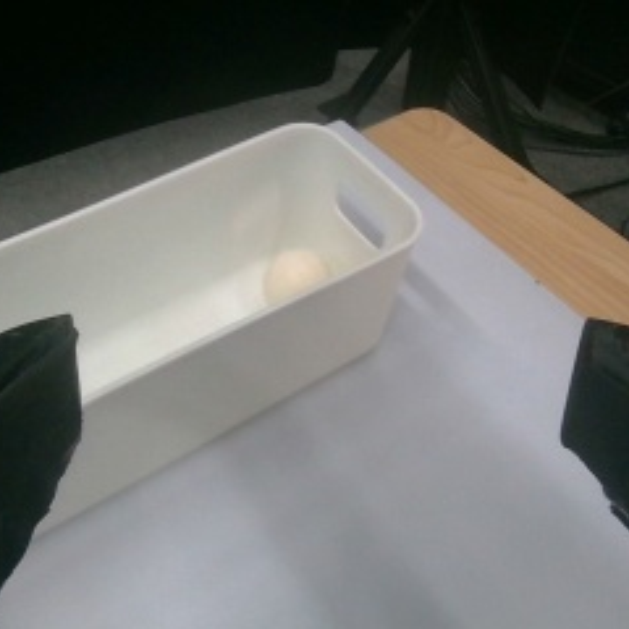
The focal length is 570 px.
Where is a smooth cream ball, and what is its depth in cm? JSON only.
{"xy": [297, 271], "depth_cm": 34.5}
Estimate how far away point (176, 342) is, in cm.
33.1
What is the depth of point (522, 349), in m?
0.32
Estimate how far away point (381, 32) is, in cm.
141.2
